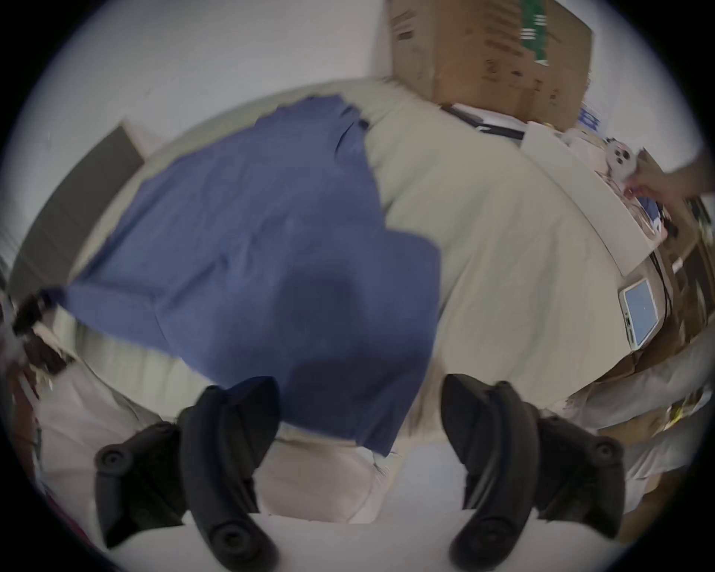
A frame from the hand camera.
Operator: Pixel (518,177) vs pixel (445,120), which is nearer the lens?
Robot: Pixel (518,177) is closer.
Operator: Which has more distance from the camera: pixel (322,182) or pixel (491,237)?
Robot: Pixel (322,182) is the farther one.
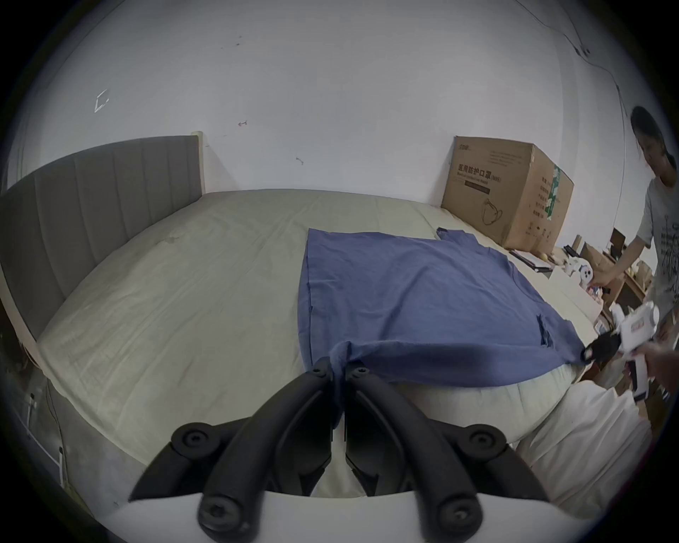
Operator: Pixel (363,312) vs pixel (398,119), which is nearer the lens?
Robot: Pixel (363,312) is closer.
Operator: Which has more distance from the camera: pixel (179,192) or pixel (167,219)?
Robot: Pixel (179,192) is the farther one.
